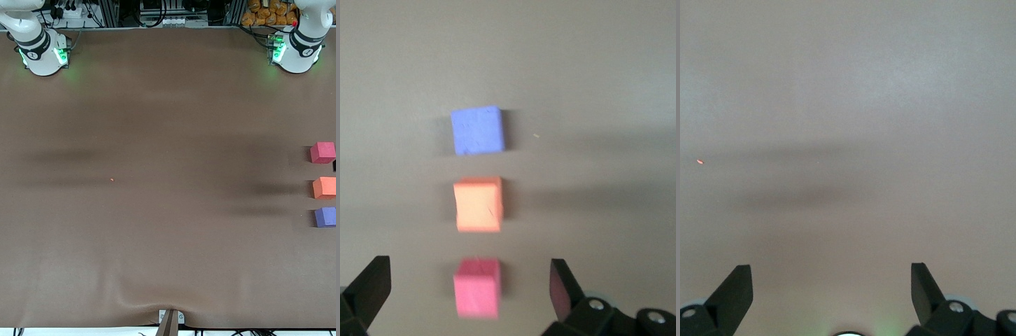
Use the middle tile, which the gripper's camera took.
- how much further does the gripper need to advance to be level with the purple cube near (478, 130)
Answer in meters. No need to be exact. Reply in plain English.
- The approach depth from the fingertips to the purple cube near (478, 130) is about 0.20 meters.
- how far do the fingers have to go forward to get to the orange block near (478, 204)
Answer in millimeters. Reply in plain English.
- The forward offset of the orange block near (478, 204) from the gripper's fingertips along the gripper's pointing direction is 206 millimeters.
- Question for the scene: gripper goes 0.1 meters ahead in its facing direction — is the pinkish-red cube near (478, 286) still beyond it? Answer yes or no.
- yes
